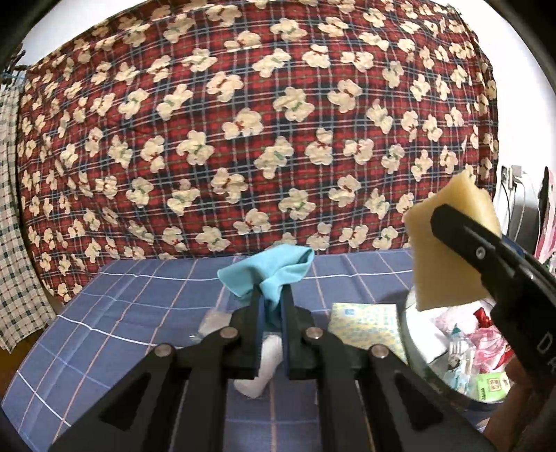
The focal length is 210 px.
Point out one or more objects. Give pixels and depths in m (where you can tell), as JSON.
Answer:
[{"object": "rolled white sock", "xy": [263, 368]}, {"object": "teal cloth", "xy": [274, 274], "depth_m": 0.114}, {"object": "blue checked tablecloth", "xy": [132, 313], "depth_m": 0.306}, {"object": "metal basin", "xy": [413, 351], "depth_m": 0.160}]

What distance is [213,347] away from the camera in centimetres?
7.0

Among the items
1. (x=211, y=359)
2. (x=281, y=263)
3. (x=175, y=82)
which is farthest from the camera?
(x=175, y=82)

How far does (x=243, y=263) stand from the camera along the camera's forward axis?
0.118 metres

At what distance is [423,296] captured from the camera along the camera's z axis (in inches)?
3.82

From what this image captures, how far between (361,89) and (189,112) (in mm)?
354

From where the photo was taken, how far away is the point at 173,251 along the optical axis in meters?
0.488

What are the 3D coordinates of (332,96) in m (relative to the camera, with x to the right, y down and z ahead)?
(0.120, -0.280, 0.340)

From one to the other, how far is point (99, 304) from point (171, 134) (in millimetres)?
378

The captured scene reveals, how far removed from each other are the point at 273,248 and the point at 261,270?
16mm

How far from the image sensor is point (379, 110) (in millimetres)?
362

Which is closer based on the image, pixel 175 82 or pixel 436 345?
pixel 436 345

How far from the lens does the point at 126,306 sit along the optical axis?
1.048ft

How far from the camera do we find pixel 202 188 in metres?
0.411

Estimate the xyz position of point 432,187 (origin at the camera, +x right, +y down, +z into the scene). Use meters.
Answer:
(0.433, -0.137, 0.442)

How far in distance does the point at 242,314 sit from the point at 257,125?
0.364m

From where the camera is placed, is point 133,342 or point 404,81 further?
point 404,81

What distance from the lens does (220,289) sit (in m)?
0.382
